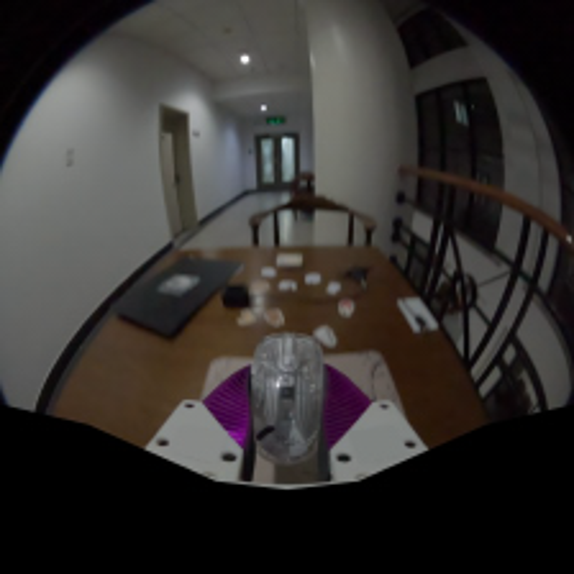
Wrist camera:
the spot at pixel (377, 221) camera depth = 4.7 feet
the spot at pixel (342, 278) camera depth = 1.8 feet
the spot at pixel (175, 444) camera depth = 0.2 feet
